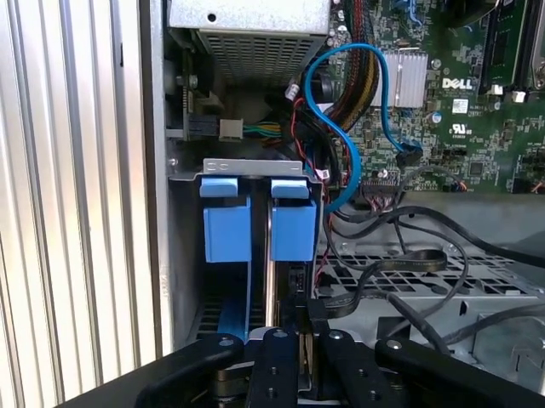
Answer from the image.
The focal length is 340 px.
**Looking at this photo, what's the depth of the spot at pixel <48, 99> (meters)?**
~0.28m.

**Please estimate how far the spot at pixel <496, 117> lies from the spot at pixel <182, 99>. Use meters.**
~0.27m.

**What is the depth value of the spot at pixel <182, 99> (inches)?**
~6in.

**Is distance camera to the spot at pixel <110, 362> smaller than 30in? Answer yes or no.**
Yes.

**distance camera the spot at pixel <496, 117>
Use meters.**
~0.29m.

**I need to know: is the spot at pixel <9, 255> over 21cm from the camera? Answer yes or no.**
Yes.

